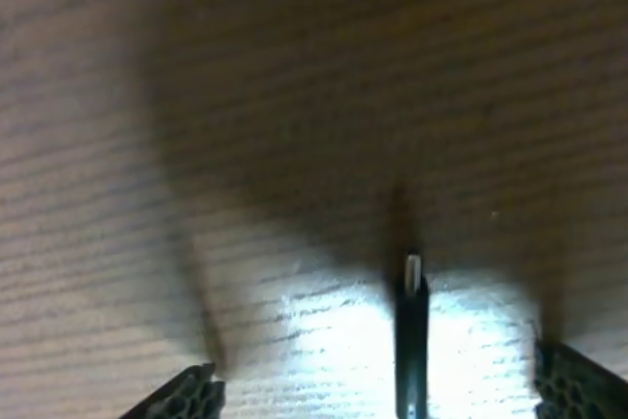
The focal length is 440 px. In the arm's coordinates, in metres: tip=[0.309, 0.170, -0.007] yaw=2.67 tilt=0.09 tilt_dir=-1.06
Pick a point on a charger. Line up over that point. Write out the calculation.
Charger: at (409, 346)
Going straight down, the gripper lands at: (361, 386)
Offset right in the picture ≈ 0.010 m
Offset up in the picture ≈ 0.013 m
Picture right, in the arm's axes = (cos(yaw), sin(yaw)) = (cos(2.67), sin(2.67)) = (-0.891, 0.454)
Picture up, in the arm's axes = (-sin(yaw), cos(yaw)) = (-0.454, -0.891)
Move = offset right × picture right + offset up × picture up = 0.010 × (-0.891, 0.454) + 0.013 × (-0.454, -0.891) = (-0.015, -0.007) m
Goal = tip + move = (0.309, 0.170) + (-0.015, -0.007) = (0.294, 0.163) m
Length of the move = √((-0.015)² + (-0.007)²) = 0.017 m
Lined up before moving (within 0.02 m)? 0.017 < 0.02, so yes
